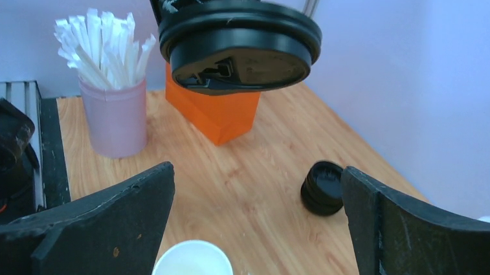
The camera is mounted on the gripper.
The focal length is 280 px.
Scanning the image column by column from right to left, which do you reach first, the black lid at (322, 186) or the white cup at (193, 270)? The black lid
With y measured downward from the top of the image, whose center has the lower y number, the black lid or the white cup? The black lid
Suppose this photo were printed on window glass so it reads correctly from indoors. Seen from outdoors, is the white cup to the right or left of the black lid? Right
If a background remover erased everything farther away than the nearer of the white cup and the black lid, would the white cup be erased? No
A scanner reads this picture one horizontal line at a time, beginning with the bottom line. Which of the white cup or the black lid does it reach first? The white cup
If the camera moved only as far as the white cup is away, would it still fall short of the black lid? Yes
